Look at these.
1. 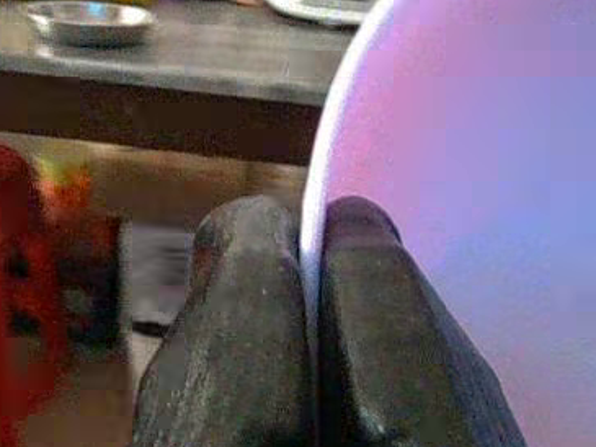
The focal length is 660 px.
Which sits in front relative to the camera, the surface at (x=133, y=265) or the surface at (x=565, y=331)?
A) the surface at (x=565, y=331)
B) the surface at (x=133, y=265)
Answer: A
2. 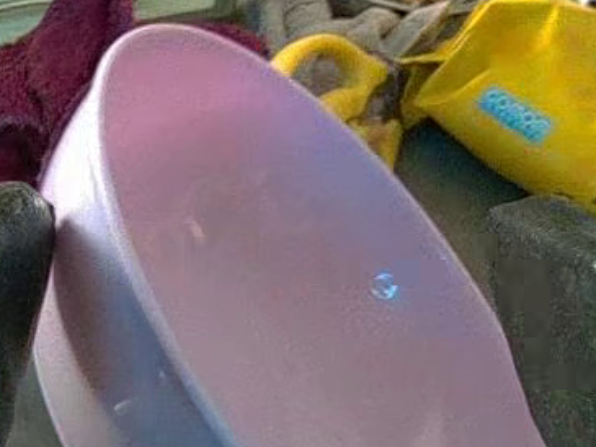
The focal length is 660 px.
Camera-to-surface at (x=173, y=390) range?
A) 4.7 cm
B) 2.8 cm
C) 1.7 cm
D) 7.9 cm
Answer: D
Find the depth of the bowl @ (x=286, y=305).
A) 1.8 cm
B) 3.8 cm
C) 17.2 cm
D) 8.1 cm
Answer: C
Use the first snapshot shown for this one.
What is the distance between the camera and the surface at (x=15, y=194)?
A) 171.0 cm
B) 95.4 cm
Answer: B
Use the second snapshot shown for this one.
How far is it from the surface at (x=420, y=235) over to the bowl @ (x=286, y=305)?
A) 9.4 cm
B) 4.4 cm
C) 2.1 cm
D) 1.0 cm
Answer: B
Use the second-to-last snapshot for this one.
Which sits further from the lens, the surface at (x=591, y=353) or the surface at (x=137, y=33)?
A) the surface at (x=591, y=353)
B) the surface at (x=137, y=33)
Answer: B
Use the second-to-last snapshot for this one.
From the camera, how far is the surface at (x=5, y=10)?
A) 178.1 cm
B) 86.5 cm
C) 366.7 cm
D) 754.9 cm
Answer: B
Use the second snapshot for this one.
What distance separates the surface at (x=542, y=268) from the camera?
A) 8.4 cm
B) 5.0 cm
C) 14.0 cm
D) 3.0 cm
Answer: A
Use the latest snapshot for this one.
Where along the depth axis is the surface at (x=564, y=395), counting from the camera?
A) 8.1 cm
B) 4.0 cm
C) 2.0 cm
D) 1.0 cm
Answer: A
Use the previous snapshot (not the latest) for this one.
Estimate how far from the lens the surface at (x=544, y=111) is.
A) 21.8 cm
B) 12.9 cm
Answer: B
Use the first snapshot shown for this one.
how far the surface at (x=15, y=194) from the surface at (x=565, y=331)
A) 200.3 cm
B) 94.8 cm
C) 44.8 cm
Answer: B
